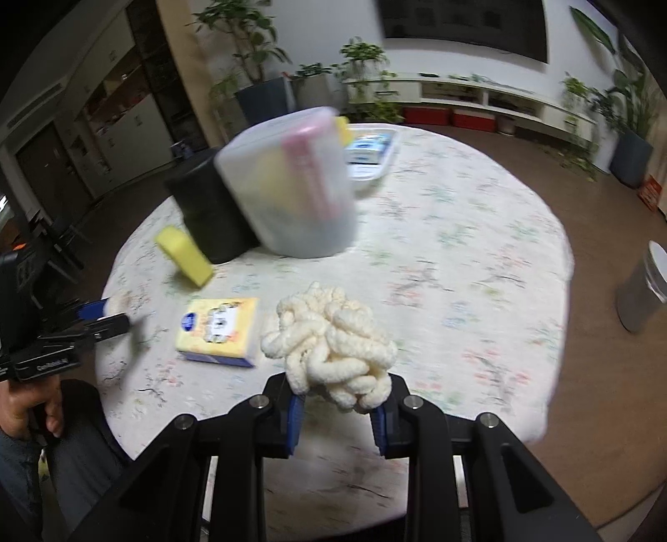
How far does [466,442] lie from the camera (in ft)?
0.20

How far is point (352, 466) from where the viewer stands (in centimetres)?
13.6

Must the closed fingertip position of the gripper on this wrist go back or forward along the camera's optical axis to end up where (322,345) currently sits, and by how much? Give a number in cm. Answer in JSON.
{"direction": "back", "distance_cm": 4.5}

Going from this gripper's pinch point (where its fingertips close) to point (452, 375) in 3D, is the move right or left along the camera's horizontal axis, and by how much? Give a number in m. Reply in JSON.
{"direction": "right", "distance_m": 0.083}

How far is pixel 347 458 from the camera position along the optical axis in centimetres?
14.0

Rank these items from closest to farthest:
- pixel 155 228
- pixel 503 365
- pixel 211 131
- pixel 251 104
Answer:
pixel 503 365, pixel 155 228, pixel 251 104, pixel 211 131

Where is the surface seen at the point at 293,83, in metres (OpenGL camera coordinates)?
(-0.297, 1.504, -1.402)

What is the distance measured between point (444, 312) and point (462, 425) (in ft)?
0.45

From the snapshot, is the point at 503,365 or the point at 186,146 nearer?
the point at 503,365

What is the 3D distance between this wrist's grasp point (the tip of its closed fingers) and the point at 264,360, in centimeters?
9.0

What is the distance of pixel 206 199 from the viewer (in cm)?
22.1

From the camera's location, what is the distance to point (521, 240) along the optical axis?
217 mm

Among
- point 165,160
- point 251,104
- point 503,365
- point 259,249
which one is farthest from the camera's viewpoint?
point 165,160

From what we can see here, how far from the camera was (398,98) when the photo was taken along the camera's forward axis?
136.4 centimetres

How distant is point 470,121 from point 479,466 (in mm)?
2159

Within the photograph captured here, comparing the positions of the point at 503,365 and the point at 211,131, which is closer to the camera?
the point at 503,365

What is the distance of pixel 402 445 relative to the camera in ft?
0.20

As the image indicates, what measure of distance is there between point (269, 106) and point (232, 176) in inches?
76.14

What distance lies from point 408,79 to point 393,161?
156.8 cm

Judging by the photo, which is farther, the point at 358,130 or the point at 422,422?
the point at 358,130

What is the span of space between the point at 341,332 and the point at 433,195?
0.886ft

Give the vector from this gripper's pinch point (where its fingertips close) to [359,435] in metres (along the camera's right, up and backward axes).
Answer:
(0.016, -0.060, -0.019)

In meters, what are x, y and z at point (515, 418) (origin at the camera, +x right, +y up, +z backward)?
(0.127, -0.090, -0.129)

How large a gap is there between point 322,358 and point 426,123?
210.5cm

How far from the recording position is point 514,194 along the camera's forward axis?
266mm

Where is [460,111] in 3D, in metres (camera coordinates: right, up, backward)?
(0.951, 1.336, -1.404)

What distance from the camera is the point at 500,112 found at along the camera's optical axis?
1280 mm
